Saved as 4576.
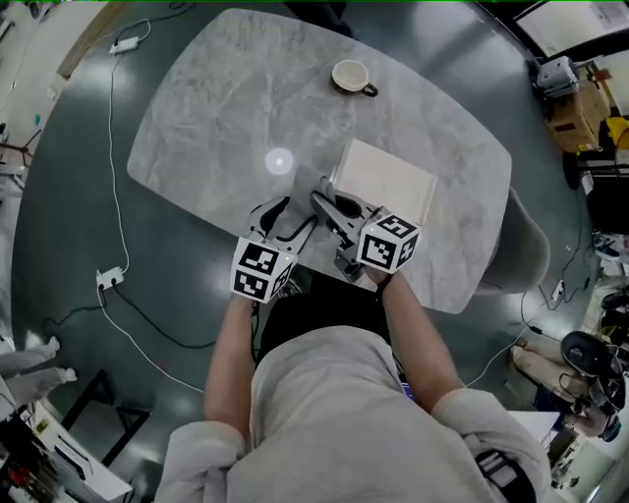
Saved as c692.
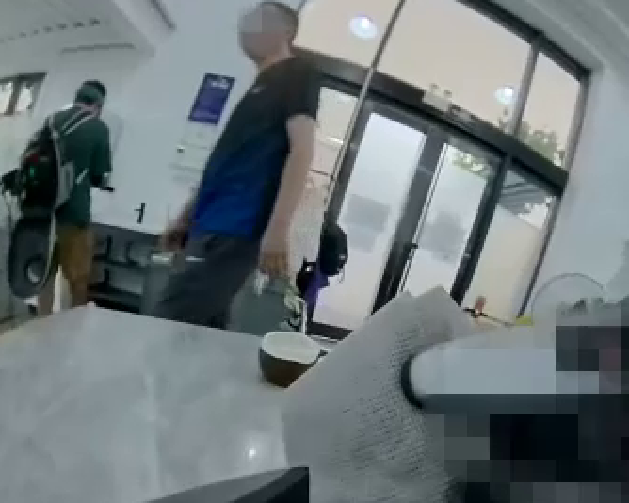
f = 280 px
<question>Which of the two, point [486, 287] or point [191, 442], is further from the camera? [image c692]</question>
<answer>Point [486, 287].</answer>
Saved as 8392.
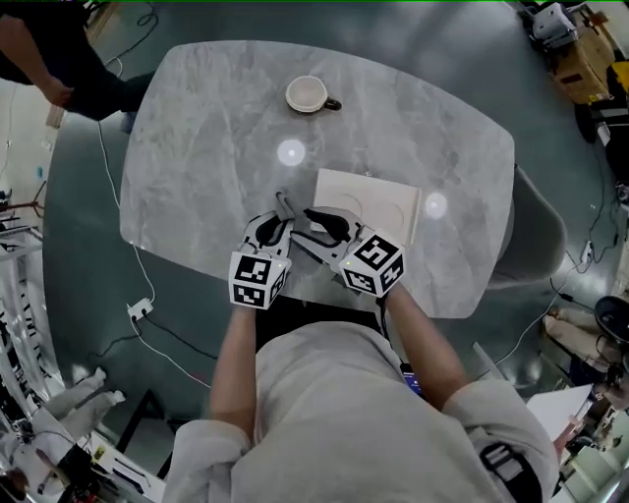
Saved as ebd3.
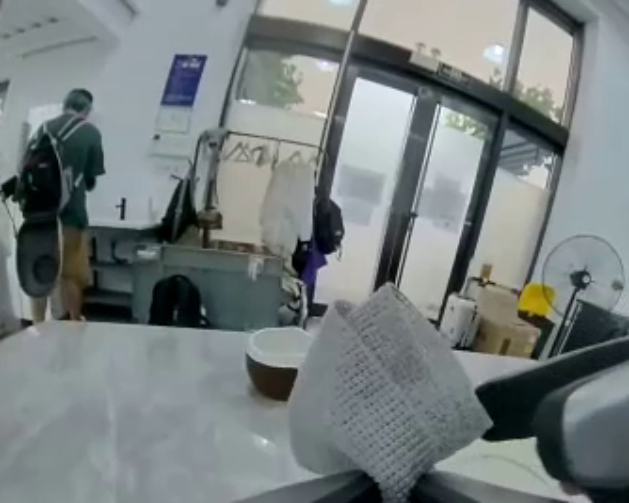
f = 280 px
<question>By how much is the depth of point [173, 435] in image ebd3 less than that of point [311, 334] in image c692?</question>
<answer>8.6ft.</answer>
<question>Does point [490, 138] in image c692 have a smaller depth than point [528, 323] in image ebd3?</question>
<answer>No.</answer>
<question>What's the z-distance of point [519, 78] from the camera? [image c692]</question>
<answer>Approx. 9.0ft.</answer>
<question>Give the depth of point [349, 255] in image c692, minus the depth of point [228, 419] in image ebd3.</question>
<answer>8.4ft.</answer>
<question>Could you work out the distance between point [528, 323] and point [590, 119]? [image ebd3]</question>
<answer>Approx. 8.0ft.</answer>
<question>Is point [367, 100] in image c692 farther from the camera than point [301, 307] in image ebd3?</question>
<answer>Yes.</answer>
